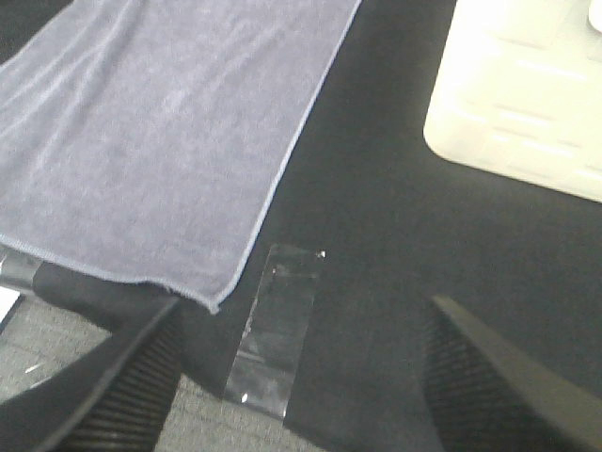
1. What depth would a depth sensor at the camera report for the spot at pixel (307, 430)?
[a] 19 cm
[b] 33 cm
b
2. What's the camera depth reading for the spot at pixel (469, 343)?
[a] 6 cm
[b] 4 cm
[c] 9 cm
c
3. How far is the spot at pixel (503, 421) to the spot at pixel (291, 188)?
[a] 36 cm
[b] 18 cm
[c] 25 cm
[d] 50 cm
a
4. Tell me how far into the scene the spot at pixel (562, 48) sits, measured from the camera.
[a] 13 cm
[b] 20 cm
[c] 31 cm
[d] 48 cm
c
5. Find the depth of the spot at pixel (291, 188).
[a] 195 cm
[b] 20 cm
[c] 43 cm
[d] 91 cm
c
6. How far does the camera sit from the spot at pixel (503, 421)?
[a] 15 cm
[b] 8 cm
b
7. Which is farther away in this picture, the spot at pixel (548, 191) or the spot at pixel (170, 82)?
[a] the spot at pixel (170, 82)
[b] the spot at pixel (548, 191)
a
